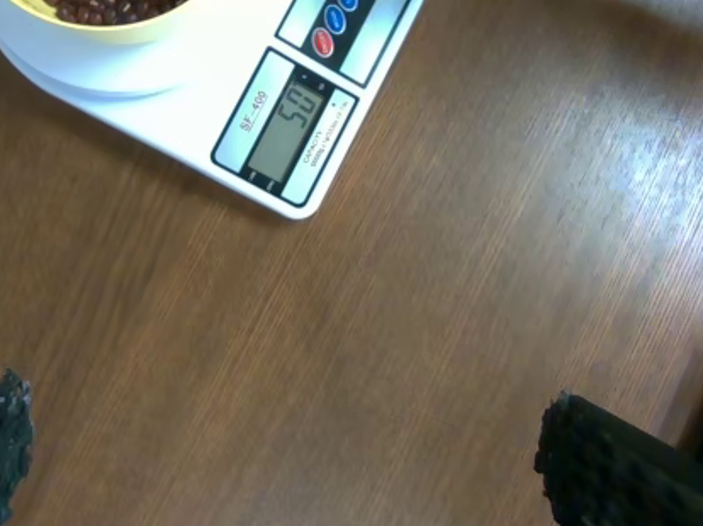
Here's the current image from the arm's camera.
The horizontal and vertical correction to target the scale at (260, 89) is 1.8 cm left and 1.0 cm up.
